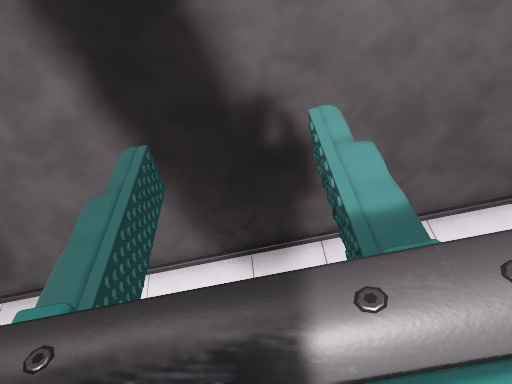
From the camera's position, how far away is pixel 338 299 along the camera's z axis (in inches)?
2.38

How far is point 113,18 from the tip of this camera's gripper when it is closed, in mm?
279

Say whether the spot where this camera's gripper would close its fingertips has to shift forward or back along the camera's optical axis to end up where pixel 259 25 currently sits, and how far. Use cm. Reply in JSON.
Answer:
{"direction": "forward", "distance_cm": 22.9}

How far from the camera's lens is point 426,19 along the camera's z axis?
39.2 cm

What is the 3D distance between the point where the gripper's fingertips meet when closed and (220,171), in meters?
0.351

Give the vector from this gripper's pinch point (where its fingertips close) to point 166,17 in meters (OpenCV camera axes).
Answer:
(-0.071, -0.139, 0.217)

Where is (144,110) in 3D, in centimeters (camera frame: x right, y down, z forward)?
(-11.6, -8.5, 43.2)

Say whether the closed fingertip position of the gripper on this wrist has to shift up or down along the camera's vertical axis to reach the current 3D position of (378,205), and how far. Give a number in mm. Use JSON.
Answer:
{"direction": "down", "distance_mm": 18}

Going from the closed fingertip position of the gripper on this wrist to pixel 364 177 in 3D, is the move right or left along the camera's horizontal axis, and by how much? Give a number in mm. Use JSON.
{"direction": "right", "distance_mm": 35}

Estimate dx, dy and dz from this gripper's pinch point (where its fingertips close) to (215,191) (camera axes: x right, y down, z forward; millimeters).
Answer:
(-43, 15, 372)

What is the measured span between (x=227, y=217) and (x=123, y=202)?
44.1cm

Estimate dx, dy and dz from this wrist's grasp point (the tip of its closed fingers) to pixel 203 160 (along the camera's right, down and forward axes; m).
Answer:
(-0.053, -0.022, 0.335)

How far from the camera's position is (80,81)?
0.403 metres

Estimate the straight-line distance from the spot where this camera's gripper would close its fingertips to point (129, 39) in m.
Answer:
0.280

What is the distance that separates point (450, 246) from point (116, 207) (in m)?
0.088

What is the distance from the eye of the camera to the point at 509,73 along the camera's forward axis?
0.442 m

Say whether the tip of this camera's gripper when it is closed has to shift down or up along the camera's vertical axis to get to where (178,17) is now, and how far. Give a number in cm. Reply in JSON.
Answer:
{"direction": "up", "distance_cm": 14.0}

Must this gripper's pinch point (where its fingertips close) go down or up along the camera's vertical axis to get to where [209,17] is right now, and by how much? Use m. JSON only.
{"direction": "up", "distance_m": 0.141}

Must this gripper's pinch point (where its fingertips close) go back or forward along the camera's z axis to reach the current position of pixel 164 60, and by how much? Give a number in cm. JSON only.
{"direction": "forward", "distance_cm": 24.5}

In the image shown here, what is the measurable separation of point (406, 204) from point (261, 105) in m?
0.362
